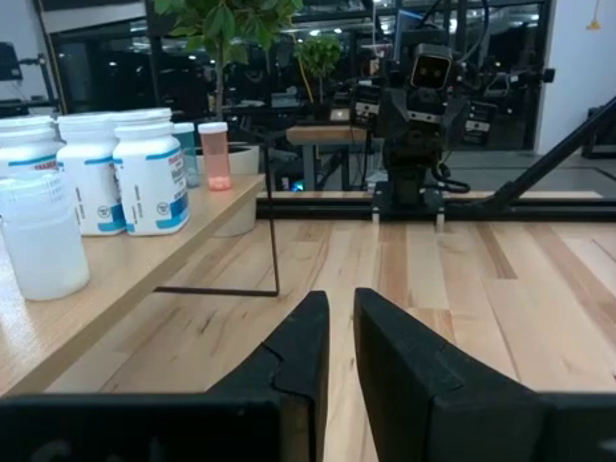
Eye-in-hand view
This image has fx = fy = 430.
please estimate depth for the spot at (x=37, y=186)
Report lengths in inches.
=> The estimated depth of the spot at (x=37, y=186) from the camera is 7.9 inches.
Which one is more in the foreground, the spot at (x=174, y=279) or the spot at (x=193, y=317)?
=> Of the spot at (x=174, y=279) and the spot at (x=193, y=317), nearest the camera position is the spot at (x=193, y=317).
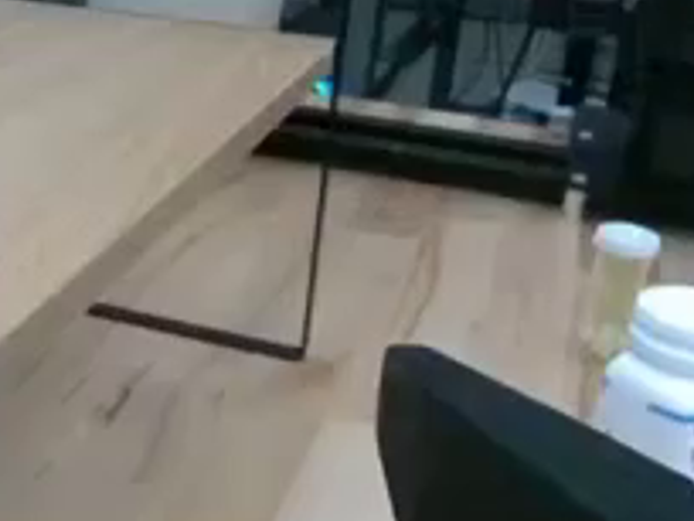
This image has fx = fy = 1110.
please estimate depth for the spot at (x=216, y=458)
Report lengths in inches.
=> The estimated depth of the spot at (x=216, y=458) from the camera is 17.1 inches.
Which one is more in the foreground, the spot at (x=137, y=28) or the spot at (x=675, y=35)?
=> Of the spot at (x=137, y=28) and the spot at (x=675, y=35), nearest the camera position is the spot at (x=137, y=28).
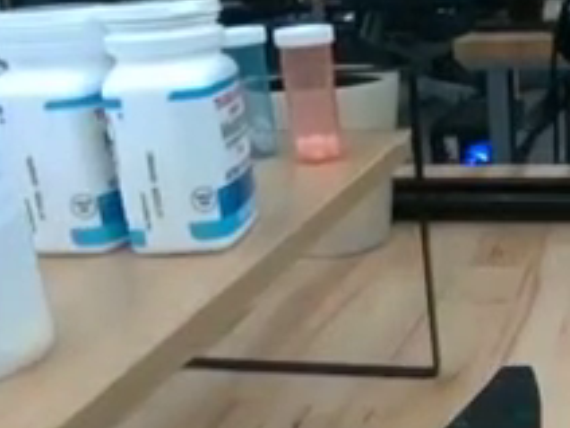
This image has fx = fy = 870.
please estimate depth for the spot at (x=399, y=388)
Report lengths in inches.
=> The estimated depth of the spot at (x=399, y=388) from the camera is 19.7 inches.
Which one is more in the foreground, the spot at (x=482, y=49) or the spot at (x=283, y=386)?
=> Of the spot at (x=482, y=49) and the spot at (x=283, y=386), nearest the camera position is the spot at (x=283, y=386).
